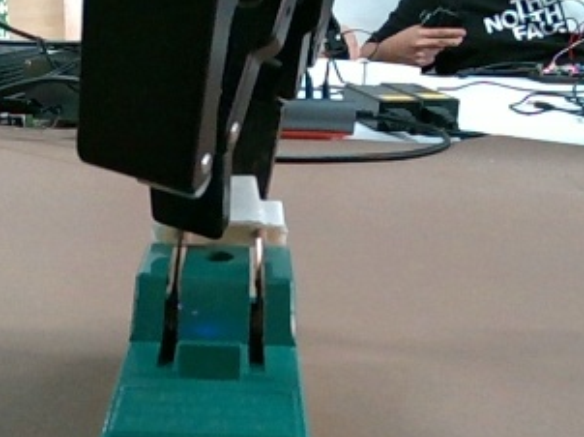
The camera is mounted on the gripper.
Q: depth of the spot at (410, 174)
[mm] A rough figure will do.
A: 526mm.
Q: Check if the spot at (540, 352) is closer to camera than the spot at (561, 28).
A: Yes.
Q: please estimate depth for the spot at (169, 4)
[mm] A rough figure will do.
A: 149mm.
Q: Let me know the depth of the spot at (366, 273). [mm] A rough figure will do.
A: 336mm.
Q: the camera and the spot at (358, 273) less than 700mm apart?
A: Yes.
Q: how far away is the spot at (507, 155) from the camera in this shot
[mm] A rough figure will do.
A: 608mm.
Q: Not the pixel distance, the real one: how far is the spot at (561, 28) from the spot at (507, 155) (mm)? A rough figure will do.
A: 1009mm.
Q: What is the direct line distance between the spot at (366, 273) and the spot at (358, 273) (mm)? A rough figure will do.
A: 3mm.
